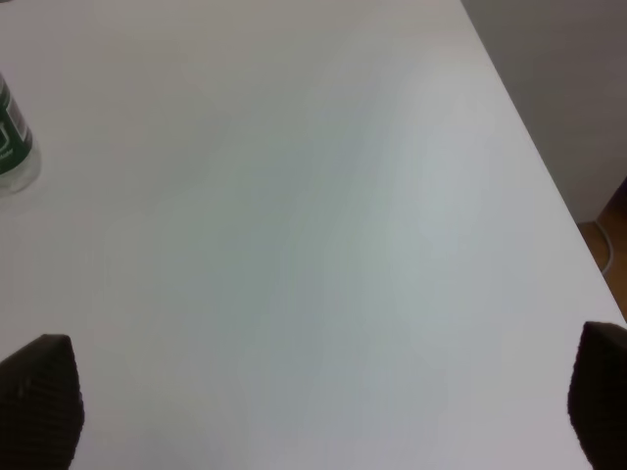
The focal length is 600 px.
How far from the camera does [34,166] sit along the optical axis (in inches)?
16.85

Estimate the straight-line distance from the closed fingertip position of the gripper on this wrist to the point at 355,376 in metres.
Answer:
0.245

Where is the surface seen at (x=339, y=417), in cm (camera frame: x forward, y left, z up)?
(34.2, -1.4, -10.4)

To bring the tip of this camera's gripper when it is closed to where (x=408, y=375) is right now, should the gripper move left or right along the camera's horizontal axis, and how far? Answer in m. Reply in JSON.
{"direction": "right", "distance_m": 0.053}

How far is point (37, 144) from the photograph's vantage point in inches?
17.65

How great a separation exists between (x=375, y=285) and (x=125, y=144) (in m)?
0.219

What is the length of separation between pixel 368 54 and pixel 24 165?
311 mm

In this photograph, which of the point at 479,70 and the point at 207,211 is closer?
the point at 207,211

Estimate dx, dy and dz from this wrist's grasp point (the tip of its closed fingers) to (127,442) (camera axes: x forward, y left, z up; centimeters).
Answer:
(20.3, 10.3, -8.1)

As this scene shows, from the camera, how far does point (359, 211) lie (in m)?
0.439

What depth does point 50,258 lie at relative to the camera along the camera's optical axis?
389mm

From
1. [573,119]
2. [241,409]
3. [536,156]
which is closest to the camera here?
[241,409]

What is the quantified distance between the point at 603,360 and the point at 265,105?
422 millimetres

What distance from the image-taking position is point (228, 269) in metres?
0.396

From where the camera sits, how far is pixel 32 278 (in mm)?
379

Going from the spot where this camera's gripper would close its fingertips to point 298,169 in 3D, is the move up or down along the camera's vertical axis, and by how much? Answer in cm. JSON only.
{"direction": "up", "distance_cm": 8.0}

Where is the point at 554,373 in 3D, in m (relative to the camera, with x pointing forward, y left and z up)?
(0.371, -0.147, -0.086)

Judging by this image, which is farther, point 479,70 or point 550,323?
point 479,70

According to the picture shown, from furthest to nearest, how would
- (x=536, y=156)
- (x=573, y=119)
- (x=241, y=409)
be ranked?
1. (x=573, y=119)
2. (x=536, y=156)
3. (x=241, y=409)

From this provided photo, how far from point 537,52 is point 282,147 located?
0.728 metres

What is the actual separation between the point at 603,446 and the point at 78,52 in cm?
51.8

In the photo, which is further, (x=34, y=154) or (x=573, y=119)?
(x=573, y=119)

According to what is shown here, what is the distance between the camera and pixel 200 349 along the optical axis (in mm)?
360

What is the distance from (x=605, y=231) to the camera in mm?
1534

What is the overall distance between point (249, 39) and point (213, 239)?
23.2 cm

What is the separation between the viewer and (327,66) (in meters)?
0.541

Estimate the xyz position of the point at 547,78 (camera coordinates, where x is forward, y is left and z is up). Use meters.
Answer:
(1.079, -0.414, 0.279)
